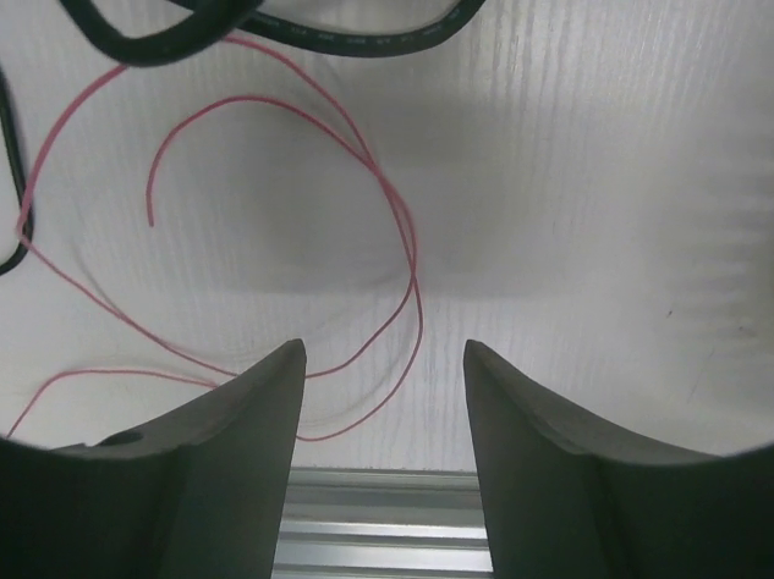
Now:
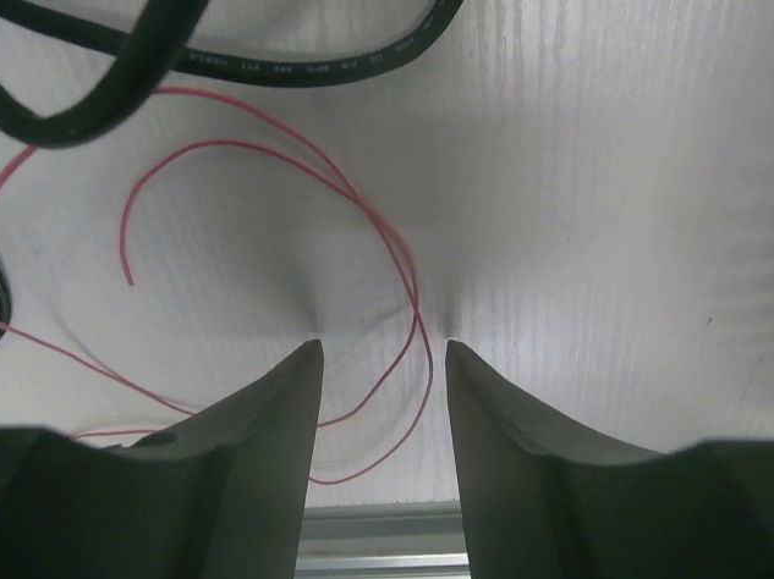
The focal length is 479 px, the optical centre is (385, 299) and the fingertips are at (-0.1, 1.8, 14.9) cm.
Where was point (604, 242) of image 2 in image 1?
[585, 232]
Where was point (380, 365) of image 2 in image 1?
[371, 327]
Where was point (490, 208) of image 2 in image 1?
[489, 189]
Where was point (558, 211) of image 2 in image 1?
[547, 199]
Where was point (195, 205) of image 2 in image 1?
[222, 156]
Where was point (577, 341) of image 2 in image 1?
[553, 323]
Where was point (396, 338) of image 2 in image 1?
[390, 303]
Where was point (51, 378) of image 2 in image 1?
[59, 308]
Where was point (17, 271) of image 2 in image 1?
[45, 202]
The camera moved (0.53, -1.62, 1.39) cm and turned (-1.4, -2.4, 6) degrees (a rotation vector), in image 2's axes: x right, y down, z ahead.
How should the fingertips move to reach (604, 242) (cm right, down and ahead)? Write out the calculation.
In image 1: (585, 232)
Lens distortion: small
Corrected for the turn = (585, 232) rotated by (1.4, 2.4, -6) degrees = (601, 197)
Parallax in y = 197 − 242 = -45 px
Pixels from centre = 197 − 299 = -102 px
Depth = (focal length × move down − pixels from centre × move ahead) ÷ parallax = (479 × (-1.62) − (-102) × 1.39) ÷ (-45) = (-775.98 − (-141.78)) ÷ (-45) = -634.2 ÷ (-45) = 14.1 cm
Right of the camera = (x − centre x) × depth ÷ focal length = (604 − 385) × 14.1 ÷ 479 = 6.4 cm
Down from the camera = (y − centre y) × depth ÷ focal length = (242 − 299) × 14.1 ÷ 479 = -1.7 cm
From the fingertips = (right, down, depth) − fingertips = (6.4, -1.7, 14.1) − (-0.1, 1.8, 14.9) = (6.5, -3.5, -0.8) cm
Between the fingers? no
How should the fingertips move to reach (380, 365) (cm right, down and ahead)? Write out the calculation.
In image 1: (371, 327)
Lens distortion: small
Corrected for the turn = (371, 327) rotated by (1.4, 2.4, -6) degrees = (393, 316)
Parallax in y = 316 − 365 = -49 px
Pixels from centre = 316 − 299 = 17 px
Depth = (focal length × move down − pixels from centre × move ahead) ÷ parallax = (479 × (-1.62) − 17 × 1.39) ÷ (-49) = (-775.98 − 23.63) ÷ (-49) = -799.61 ÷ (-49) = 16.3 cm
Right of the camera = (x − centre x) × depth ÷ focal length = (380 − 385) × 16.3 ÷ 479 = -0.2 cm
Down from the camera = (y − centre y) × depth ÷ focal length = (365 − 299) × 16.3 ÷ 479 = 2.2 cm
From the fingertips = (right, down, depth) − fingertips = (-0.2, 2.2, 16.3) − (-0.1, 1.8, 14.9) = (-0.1, 0.4, 1.4) cm
Between the fingers? maybe
